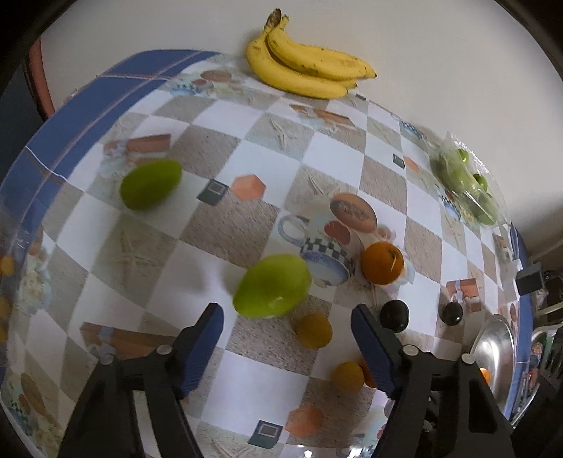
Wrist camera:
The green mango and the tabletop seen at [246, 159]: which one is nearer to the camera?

The green mango is in front.

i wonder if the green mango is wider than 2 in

no

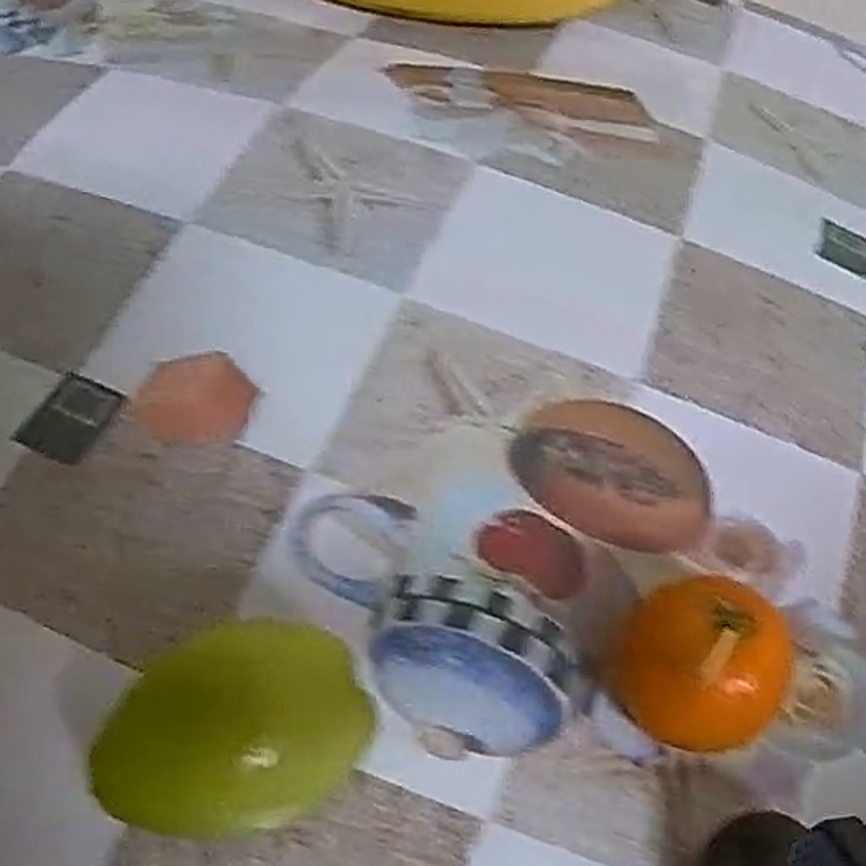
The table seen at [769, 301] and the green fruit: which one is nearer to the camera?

The green fruit is in front.

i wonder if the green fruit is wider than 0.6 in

yes

